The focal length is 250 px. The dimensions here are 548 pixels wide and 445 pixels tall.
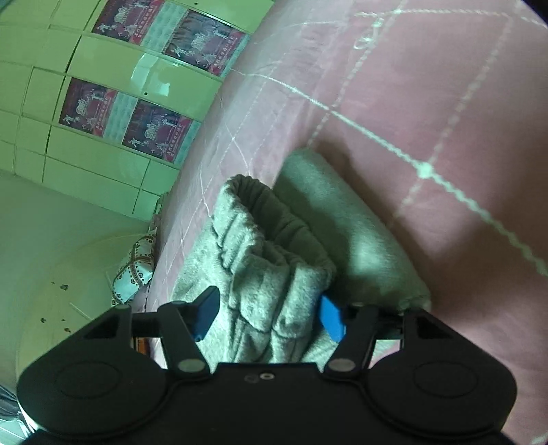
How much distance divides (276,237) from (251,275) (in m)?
0.040

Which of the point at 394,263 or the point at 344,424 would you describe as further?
the point at 394,263

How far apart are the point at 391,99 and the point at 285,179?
113 millimetres

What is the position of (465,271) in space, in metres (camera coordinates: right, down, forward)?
(0.093, 0.018, 0.095)

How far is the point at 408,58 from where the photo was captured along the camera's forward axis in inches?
6.18

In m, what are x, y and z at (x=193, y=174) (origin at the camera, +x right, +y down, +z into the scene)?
(-0.274, -0.214, 0.882)

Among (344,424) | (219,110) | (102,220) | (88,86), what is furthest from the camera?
(102,220)

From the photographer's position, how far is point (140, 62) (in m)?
1.332

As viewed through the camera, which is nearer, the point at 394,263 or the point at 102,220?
the point at 394,263

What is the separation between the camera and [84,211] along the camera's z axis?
1.701 meters

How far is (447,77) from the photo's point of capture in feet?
0.397

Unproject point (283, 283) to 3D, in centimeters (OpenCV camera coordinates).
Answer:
(0.7, 2.6, 13.5)

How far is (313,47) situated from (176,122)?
5.375 feet

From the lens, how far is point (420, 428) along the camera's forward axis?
0.106ft

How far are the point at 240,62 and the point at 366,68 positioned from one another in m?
0.944

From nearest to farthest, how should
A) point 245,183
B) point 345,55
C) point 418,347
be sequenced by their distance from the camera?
point 418,347 → point 245,183 → point 345,55

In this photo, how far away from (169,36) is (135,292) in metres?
1.656

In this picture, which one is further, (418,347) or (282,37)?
(282,37)

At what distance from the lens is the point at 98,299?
1243 millimetres

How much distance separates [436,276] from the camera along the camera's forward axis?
0.355 ft

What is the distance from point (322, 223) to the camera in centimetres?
16.0

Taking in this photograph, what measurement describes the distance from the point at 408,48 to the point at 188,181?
87.1cm

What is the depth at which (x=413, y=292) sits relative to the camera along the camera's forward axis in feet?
0.327
